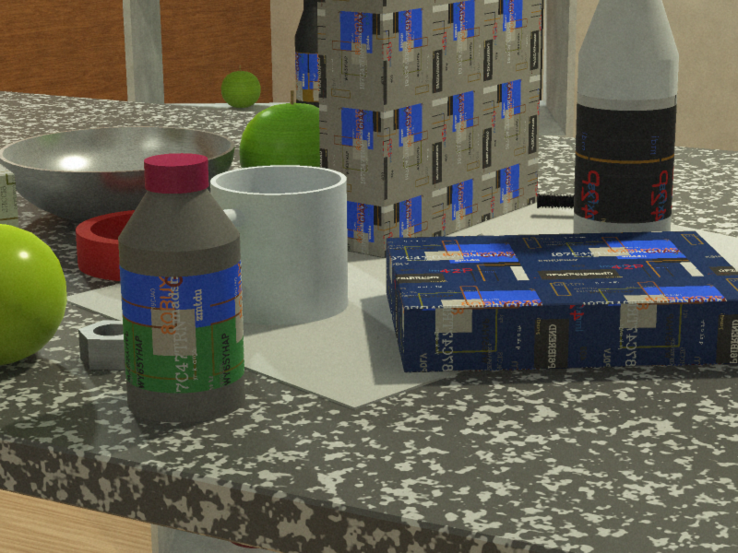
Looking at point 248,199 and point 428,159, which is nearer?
point 248,199

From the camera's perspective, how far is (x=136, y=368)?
72.0 centimetres

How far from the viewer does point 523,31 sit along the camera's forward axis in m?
1.083

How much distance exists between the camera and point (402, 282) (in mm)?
812

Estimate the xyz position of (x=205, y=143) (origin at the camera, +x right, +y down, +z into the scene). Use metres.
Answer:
(-0.126, -0.103, 1.167)

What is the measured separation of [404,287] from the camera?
80.3 centimetres

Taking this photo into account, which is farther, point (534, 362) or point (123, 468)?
point (534, 362)

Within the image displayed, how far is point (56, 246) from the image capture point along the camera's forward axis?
103.2 cm

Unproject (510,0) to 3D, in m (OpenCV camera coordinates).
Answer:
(0.099, -0.194, 1.062)

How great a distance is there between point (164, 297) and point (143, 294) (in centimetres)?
1.1

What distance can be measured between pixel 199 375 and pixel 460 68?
0.391m

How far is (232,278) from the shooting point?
715mm

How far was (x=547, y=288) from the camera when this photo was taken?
800 mm

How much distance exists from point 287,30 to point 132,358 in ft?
14.676

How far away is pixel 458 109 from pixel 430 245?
17.8cm

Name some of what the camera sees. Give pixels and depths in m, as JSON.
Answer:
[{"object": "nut", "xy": [102, 346], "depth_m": 0.787}, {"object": "mug", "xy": [288, 241], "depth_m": 0.845}]

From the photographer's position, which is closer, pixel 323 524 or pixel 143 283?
pixel 323 524

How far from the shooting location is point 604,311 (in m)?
0.775
